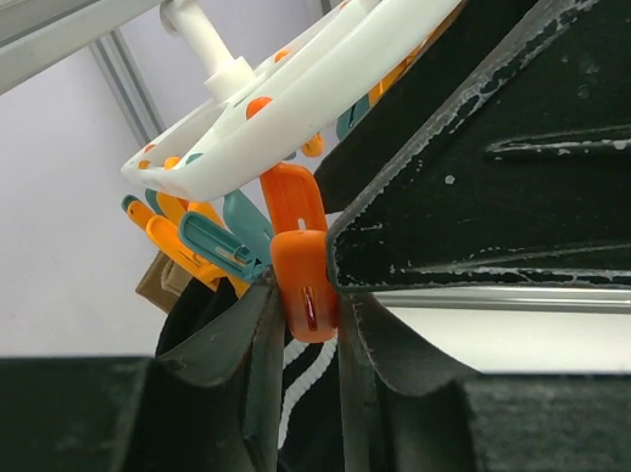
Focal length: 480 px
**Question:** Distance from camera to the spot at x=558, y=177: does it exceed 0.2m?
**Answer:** no

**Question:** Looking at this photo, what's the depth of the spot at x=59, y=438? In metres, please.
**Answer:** about 0.032m

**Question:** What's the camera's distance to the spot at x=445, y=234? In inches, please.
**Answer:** about 3.2in

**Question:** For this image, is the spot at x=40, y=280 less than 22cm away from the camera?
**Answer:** no

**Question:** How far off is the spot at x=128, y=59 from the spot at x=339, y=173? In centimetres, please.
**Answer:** about 54.8cm

